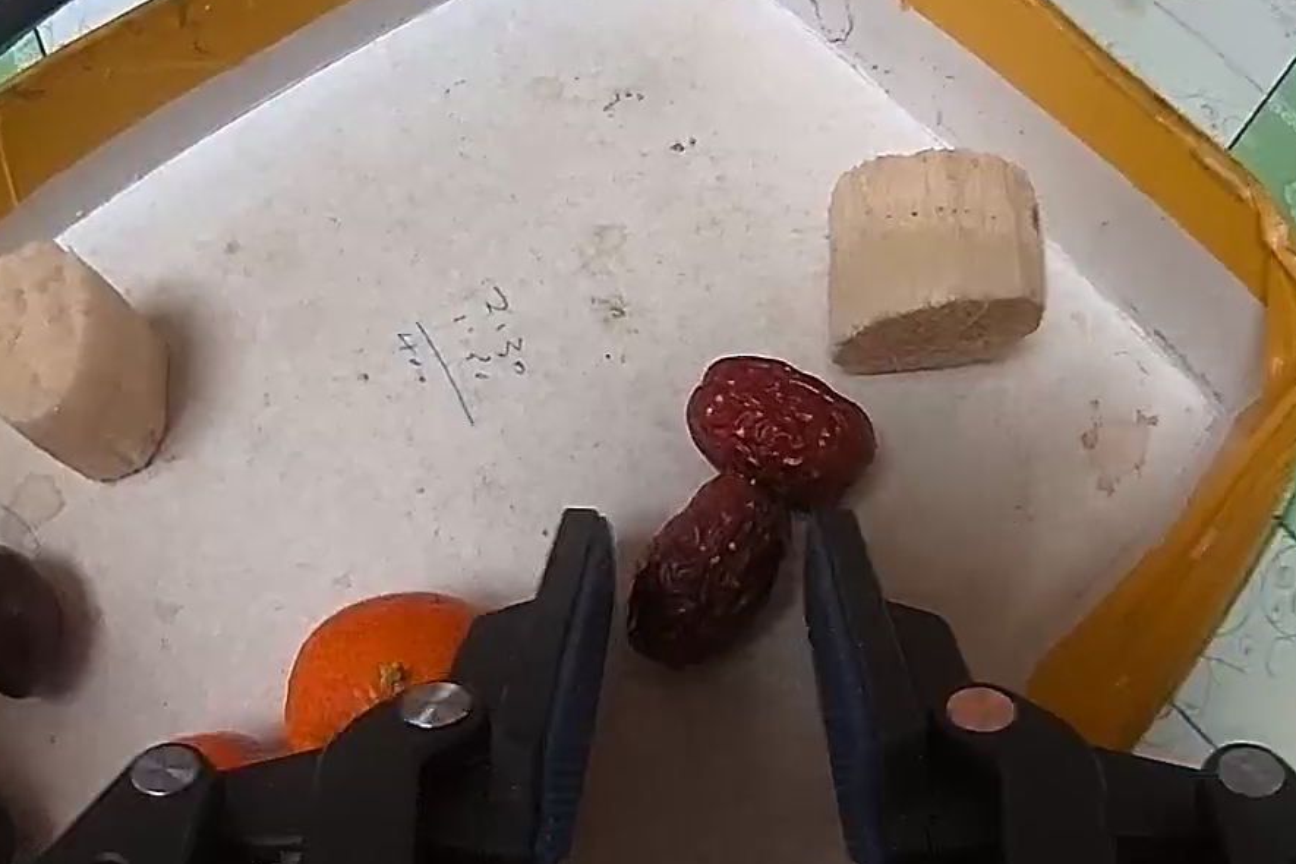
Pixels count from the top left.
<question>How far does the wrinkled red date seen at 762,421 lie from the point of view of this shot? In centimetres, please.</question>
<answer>13.4 cm</answer>
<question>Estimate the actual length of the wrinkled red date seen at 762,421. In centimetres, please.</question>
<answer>2.8 cm</answer>
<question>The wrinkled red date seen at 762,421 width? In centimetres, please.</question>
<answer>1.8 cm</answer>
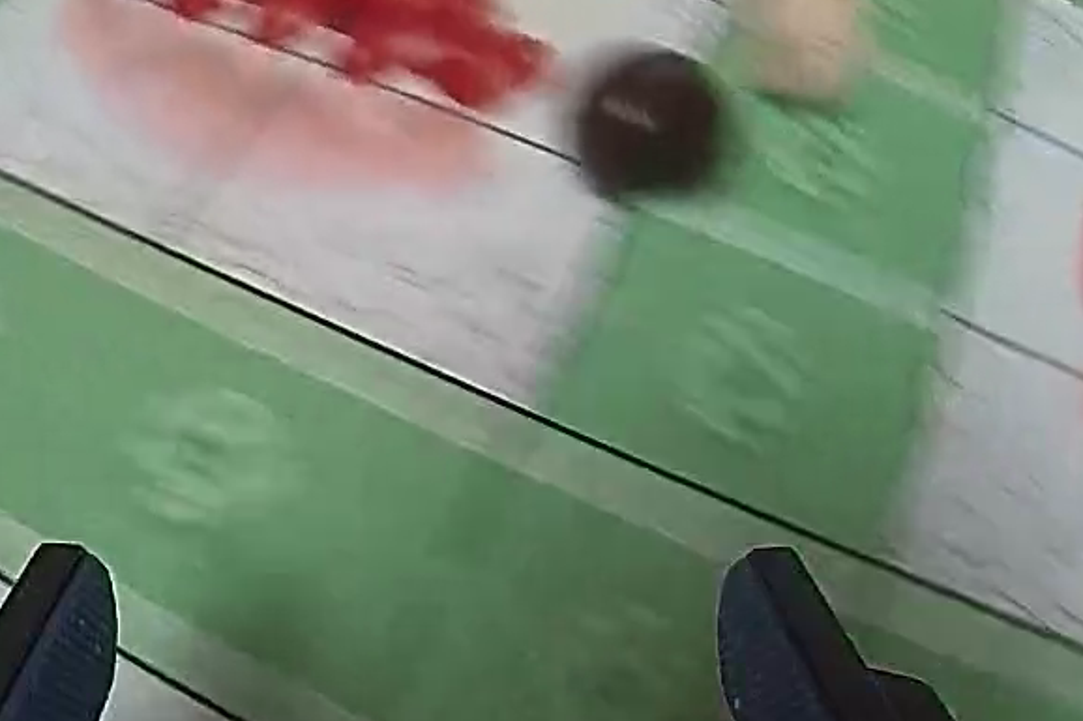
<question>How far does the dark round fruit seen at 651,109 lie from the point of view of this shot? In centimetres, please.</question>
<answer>17.6 cm</answer>
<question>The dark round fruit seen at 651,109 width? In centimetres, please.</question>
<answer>2.3 cm</answer>
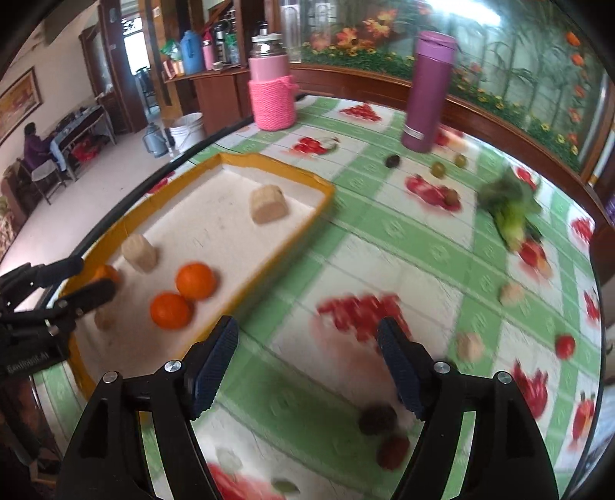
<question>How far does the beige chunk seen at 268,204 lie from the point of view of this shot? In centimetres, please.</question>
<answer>22.3 cm</answer>
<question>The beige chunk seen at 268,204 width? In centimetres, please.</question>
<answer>3.5 cm</answer>
